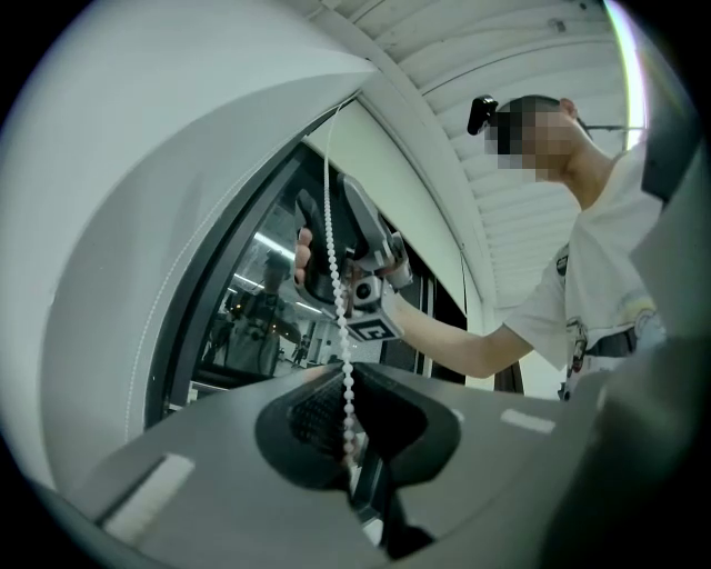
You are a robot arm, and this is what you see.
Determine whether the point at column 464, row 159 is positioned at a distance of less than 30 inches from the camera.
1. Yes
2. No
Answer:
2.
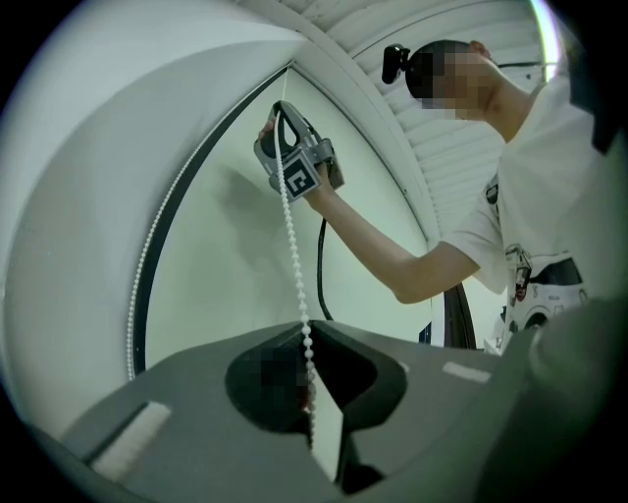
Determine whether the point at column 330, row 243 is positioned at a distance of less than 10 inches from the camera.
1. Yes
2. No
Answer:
2.
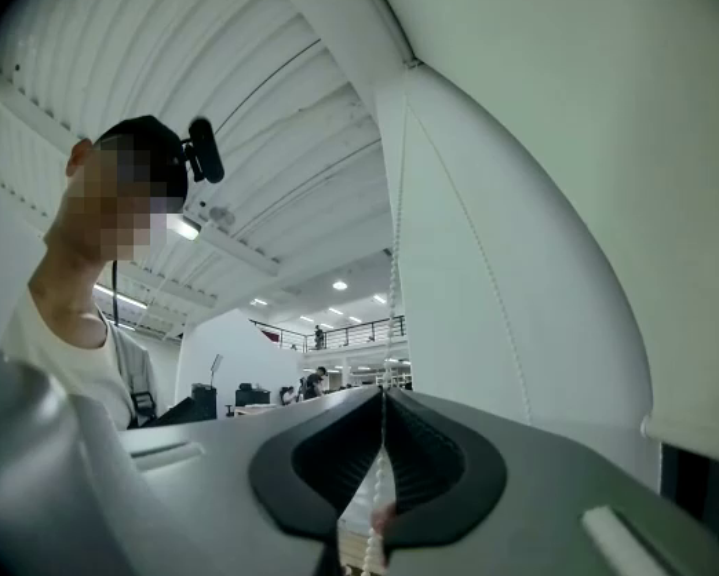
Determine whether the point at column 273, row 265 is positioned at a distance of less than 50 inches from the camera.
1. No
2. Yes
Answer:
1.
